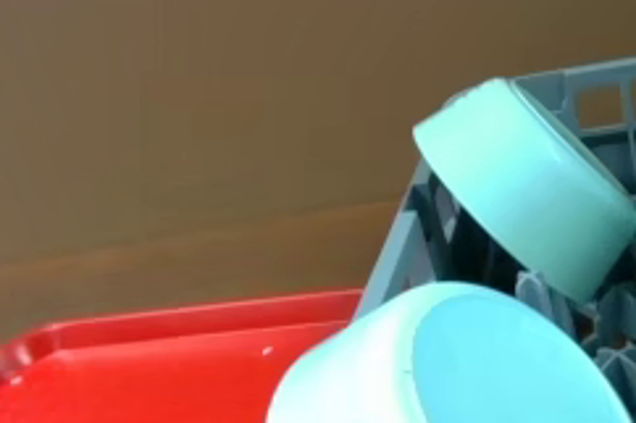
Query: is the green bowl at (x=529, y=182) more than 87 mm across
Answer in JSON.
Result: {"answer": false}
Query: Without touching the camera, which way should the green bowl at (x=529, y=182) be moved sideways so that it's centred horizontally in the frame? Answer in JSON.
Result: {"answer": "left"}
